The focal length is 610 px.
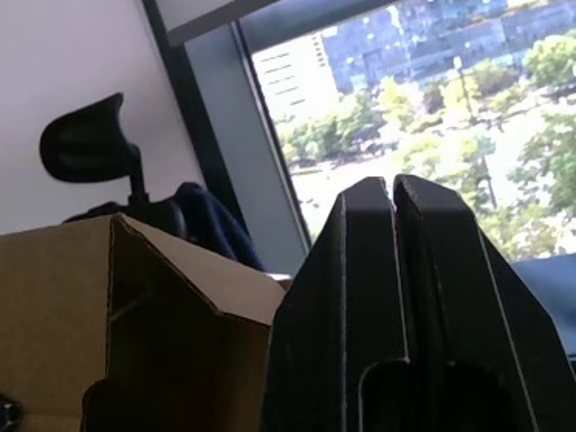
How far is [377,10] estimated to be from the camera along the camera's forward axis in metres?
1.017

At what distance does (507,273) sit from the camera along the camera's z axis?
0.073m

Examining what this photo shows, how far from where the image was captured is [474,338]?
0.207ft

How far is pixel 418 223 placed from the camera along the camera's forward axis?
7.8 cm

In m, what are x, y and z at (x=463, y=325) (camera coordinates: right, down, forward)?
(0.019, 0.012, 0.064)

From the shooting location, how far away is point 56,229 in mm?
146

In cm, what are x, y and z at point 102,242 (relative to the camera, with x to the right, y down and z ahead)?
(-4.1, 0.6, 13.9)

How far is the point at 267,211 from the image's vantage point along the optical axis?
1.070m

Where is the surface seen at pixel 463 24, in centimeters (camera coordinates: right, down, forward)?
(28.7, -31.3, 95.3)

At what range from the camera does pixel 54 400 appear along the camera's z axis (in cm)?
14.0

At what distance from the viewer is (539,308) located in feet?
0.226

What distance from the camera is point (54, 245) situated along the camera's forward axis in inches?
5.72
